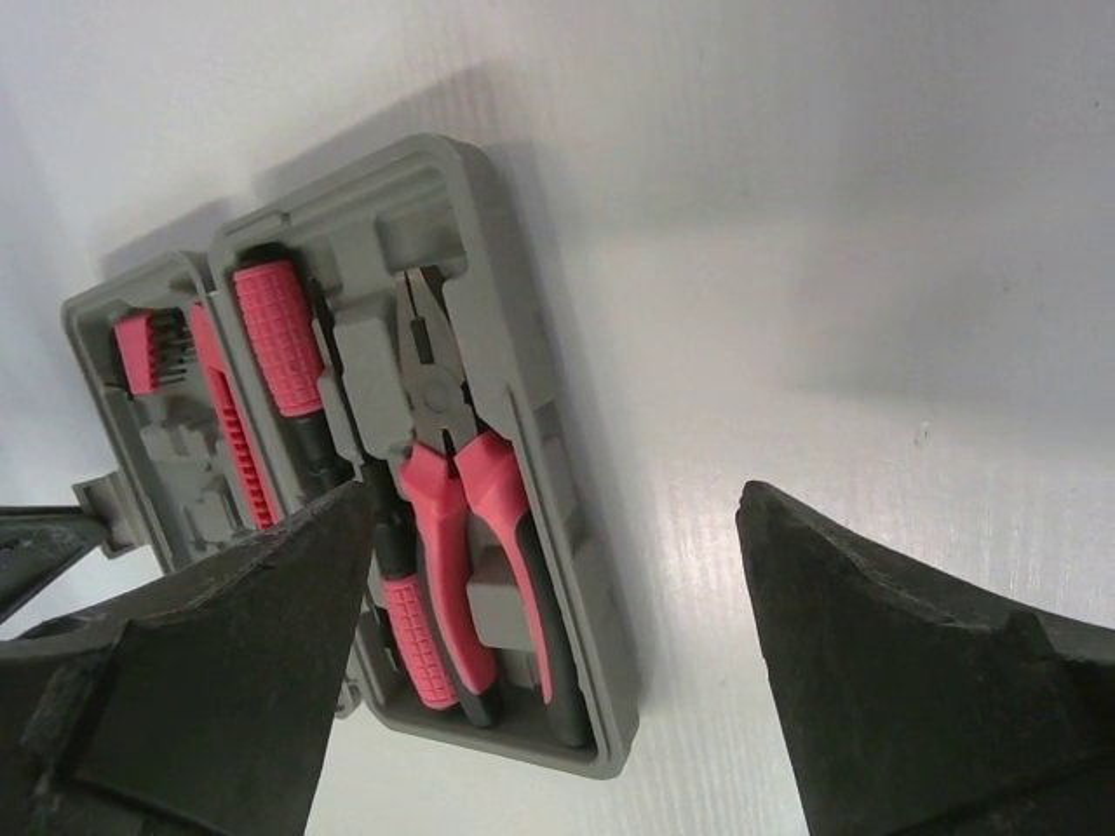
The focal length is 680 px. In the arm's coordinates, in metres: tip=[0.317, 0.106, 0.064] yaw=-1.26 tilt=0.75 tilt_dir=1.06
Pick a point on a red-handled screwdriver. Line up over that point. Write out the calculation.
Red-handled screwdriver: at (279, 340)
Spot straight below the gripper: (658, 417)
Gap right in the picture ≈ -0.130 m
Gap up in the picture ≈ 0.009 m
Picture right, in the arm's axes = (cos(yaw), sin(yaw)) = (cos(-1.26), sin(-1.26)) = (0.306, -0.952)
Picture up, in the arm's axes = (-sin(yaw), cos(yaw)) = (0.952, 0.306)
Move = gap right * picture right + gap up * picture up = -0.130 * (0.306, -0.952) + 0.009 * (0.952, 0.306) = (-0.031, 0.127) m
New position = tip + move = (0.317, 0.106) + (-0.031, 0.127) = (0.286, 0.233) m
Length of the move = sqrt((-0.031)^2 + 0.127^2) = 0.131 m
Lined up already (within 0.02 m)? 0.131 >= 0.02, so no
